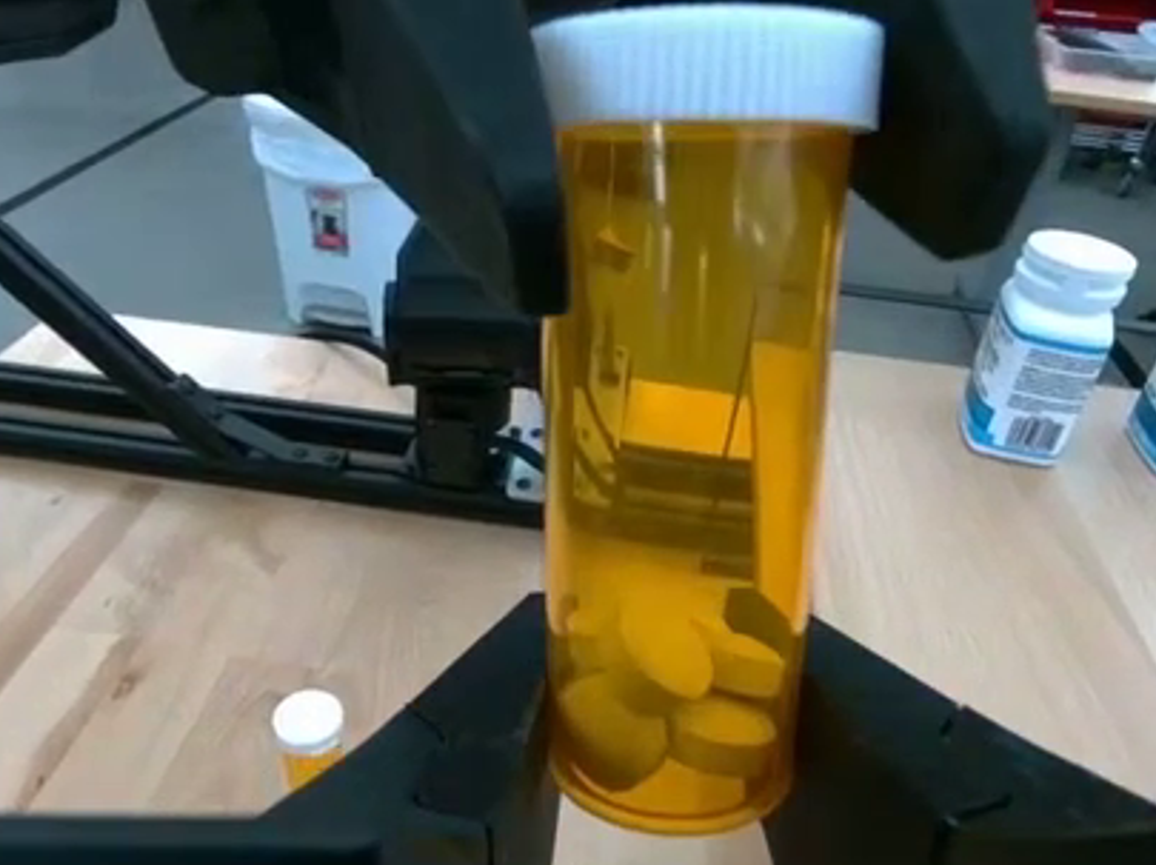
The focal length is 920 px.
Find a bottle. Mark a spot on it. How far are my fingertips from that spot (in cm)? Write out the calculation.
Where the fingertips would meet: pixel (644, 624), depth ≈ 10.9 cm
Bottle: pixel (1043, 352), depth ≈ 34.4 cm
Ahead = object depth - fingertip depth = 34.4 - 10.9 = 23.5 cm
Right of the fingertips ≈ 17.3 cm
Down from the fingertips ≈ -6.2 cm
Straight-line distance = √(ahead² + right² + down²) = √(23.5² + 17.3² + (-6.2)²) = 29.8 cm
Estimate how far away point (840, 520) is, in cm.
33.3
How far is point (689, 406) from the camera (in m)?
0.072
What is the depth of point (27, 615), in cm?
46.4
